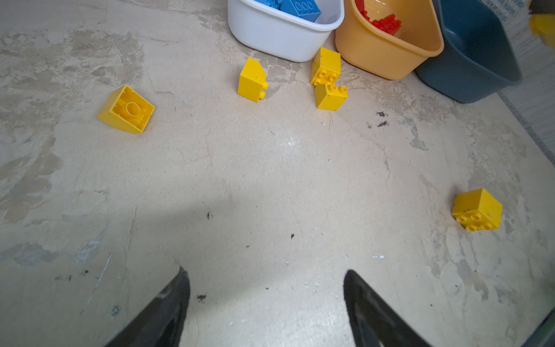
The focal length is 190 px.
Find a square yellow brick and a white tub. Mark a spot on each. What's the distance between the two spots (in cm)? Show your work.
Square yellow brick: pixel (477, 208), depth: about 24.3 cm
White tub: pixel (270, 30), depth: about 25.0 cm
Difference in the image plane: about 33.5 cm
Depth difference = 25.0 - 24.3 = 0.7 cm
Distance = sqrt(difference in the image plane^2 + depth difference^2) = sqrt(33.5^2 + 0.7^2) = 33.5 cm
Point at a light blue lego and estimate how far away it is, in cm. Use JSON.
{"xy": [303, 11], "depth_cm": 29.2}
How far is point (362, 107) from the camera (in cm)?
30.3
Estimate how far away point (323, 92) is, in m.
0.26
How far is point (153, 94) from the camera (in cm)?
22.5
